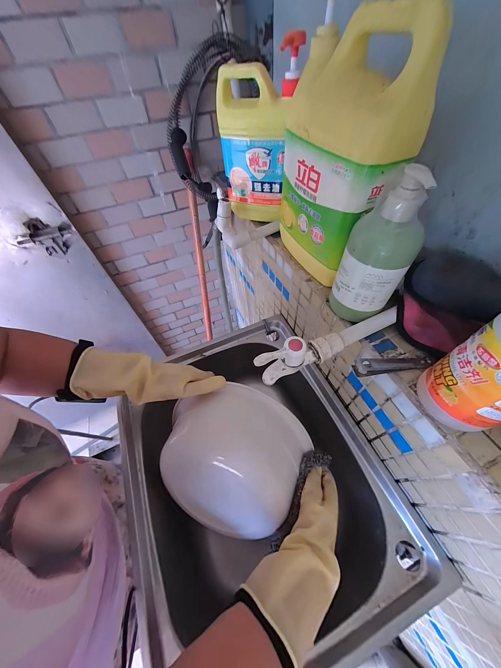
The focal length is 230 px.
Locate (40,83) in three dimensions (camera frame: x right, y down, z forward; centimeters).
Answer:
(-40.2, -47.9, 43.3)

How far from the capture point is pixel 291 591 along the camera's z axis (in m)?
0.25

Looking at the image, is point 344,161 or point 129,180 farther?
point 129,180

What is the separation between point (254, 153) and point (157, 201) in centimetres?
38.2

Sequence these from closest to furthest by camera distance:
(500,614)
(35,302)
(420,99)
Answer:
(420,99)
(500,614)
(35,302)

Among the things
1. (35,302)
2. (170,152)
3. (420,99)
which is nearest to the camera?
(420,99)

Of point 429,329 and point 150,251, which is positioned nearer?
point 429,329

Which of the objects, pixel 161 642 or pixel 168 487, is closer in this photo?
pixel 161 642

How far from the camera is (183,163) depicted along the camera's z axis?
56.6cm

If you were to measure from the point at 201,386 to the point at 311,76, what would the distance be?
43.1 centimetres

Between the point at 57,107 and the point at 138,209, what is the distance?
0.23 m

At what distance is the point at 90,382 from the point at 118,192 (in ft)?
1.76

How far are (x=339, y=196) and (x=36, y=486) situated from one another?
413 millimetres

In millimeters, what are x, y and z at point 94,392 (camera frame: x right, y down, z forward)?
(-226, 85, 328)

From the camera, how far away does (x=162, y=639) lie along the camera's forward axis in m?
0.28

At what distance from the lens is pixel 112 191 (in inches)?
23.34

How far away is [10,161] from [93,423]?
118.8 cm

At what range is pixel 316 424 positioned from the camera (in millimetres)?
564

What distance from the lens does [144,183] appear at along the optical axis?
60.8 centimetres

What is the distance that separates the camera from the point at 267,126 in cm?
37.5

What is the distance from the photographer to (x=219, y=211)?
45.3 cm

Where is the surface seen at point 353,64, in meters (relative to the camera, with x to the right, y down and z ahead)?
(0.105, -0.273, 0.229)

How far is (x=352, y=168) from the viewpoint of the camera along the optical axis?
0.24 metres
